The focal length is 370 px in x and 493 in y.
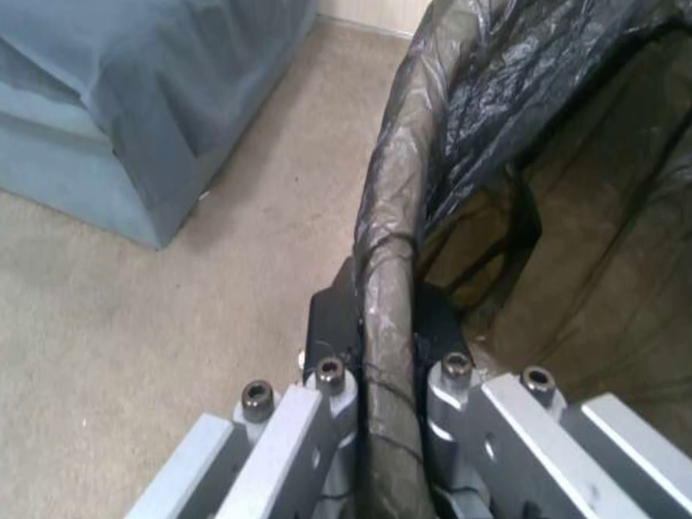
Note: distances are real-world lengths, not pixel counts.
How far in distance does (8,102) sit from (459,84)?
56.2cm

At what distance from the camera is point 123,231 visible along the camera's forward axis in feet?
2.122

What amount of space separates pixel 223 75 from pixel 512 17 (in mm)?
524

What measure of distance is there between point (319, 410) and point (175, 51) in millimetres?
498

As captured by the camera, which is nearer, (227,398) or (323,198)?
(227,398)

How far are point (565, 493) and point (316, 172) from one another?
0.747 metres

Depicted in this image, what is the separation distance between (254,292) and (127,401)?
216 millimetres

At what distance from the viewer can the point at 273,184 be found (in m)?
0.760

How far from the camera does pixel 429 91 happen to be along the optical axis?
0.434 feet

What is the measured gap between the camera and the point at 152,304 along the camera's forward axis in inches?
23.76

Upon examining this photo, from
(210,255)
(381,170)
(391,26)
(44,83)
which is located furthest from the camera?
(391,26)

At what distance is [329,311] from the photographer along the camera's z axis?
0.126 m

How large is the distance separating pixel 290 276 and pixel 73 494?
0.362m

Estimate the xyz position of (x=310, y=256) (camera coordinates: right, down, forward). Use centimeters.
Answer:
(-6.3, -0.3, 66.9)

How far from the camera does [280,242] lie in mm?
684

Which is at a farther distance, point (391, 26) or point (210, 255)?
point (391, 26)

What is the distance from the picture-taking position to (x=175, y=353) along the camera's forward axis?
560mm

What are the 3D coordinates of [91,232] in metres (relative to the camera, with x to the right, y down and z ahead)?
(-0.457, -0.036, 0.667)

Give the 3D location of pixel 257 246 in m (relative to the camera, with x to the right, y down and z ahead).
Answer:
(-0.160, -0.016, 0.678)

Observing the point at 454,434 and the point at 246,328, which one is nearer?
the point at 454,434

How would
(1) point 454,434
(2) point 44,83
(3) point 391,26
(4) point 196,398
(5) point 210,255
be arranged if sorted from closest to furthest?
(1) point 454,434
(2) point 44,83
(4) point 196,398
(5) point 210,255
(3) point 391,26

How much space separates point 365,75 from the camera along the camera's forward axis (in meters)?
0.992

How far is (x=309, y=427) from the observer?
0.272 feet
